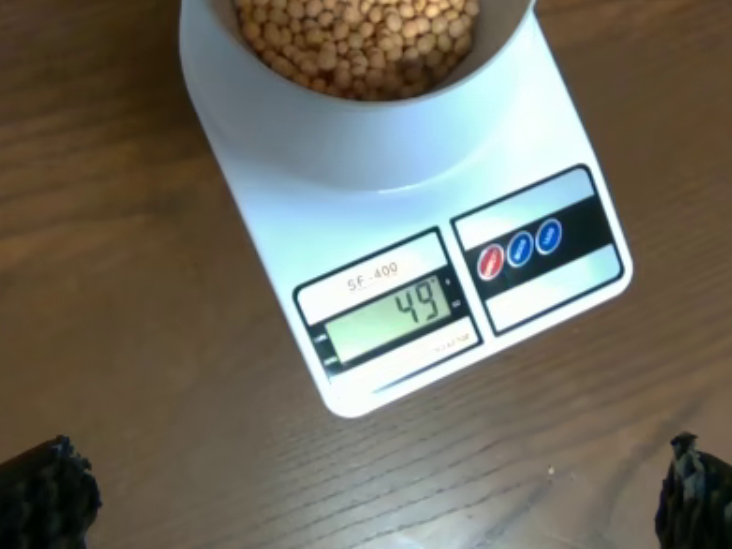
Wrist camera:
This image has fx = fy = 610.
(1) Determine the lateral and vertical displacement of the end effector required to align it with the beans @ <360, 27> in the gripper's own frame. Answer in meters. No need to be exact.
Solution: 0.01 meters to the left, 0.05 meters up.
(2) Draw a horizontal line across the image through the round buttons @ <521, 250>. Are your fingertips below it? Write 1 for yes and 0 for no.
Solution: 1.
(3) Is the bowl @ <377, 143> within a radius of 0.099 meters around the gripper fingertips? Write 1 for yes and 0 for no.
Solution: 0
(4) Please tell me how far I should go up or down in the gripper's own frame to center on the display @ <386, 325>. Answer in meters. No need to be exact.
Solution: 0.06 meters down.
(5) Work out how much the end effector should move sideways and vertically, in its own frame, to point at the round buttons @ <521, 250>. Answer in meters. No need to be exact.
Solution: 0.06 meters to the right, 0.04 meters down.
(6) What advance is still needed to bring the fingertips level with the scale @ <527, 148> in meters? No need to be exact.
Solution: 0.19 meters.
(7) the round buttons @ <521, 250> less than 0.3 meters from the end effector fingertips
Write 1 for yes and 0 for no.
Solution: 1
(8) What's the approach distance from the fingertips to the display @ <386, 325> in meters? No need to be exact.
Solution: 0.15 meters.
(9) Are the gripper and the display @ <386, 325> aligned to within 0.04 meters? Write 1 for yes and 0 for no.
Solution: 0
